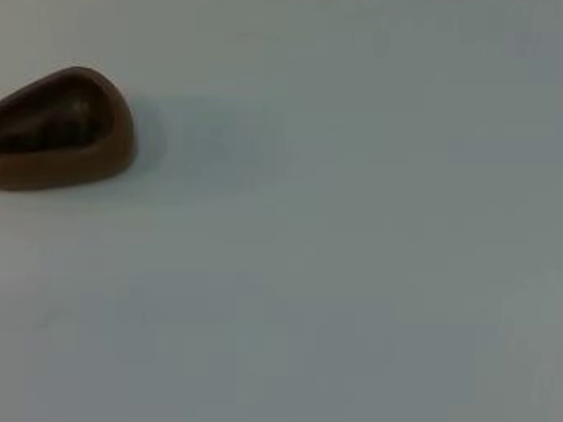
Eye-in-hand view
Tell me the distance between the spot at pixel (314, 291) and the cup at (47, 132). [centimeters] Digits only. 16.9
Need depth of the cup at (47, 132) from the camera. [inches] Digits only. 21.3
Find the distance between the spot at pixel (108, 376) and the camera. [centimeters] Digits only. 46.3
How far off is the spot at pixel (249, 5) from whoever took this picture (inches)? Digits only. 25.7
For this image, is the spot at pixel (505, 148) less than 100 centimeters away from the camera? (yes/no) yes
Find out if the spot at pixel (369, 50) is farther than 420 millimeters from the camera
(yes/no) yes
